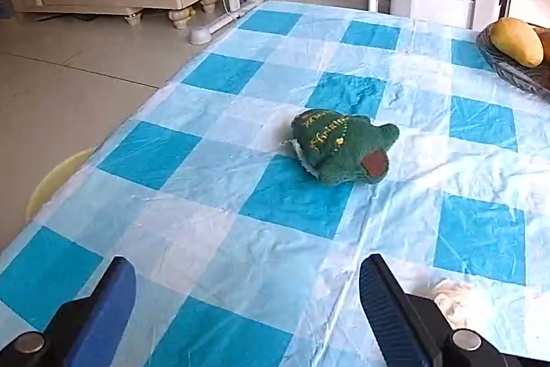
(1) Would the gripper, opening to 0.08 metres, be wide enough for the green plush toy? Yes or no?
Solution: Yes
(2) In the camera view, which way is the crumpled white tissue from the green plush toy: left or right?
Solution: Right
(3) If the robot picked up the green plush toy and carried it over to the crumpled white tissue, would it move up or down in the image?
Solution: Down
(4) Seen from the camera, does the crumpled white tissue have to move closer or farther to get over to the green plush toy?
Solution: Farther
